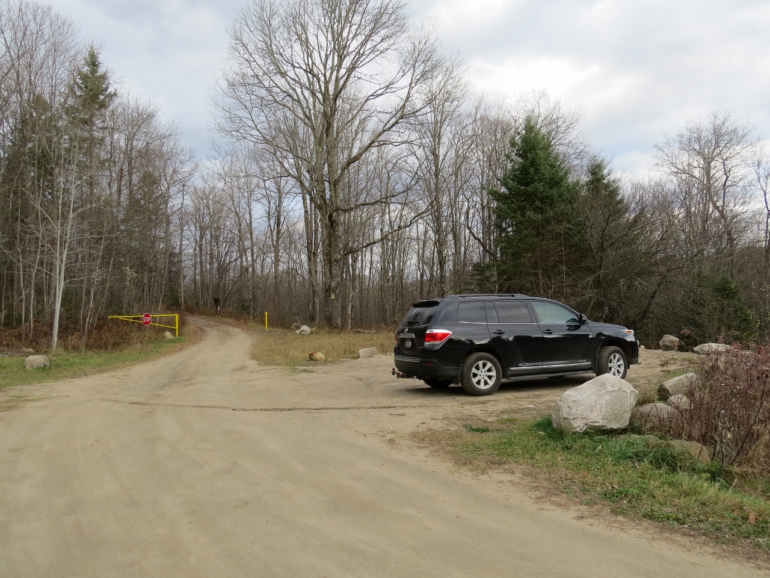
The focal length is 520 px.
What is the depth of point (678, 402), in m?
6.46
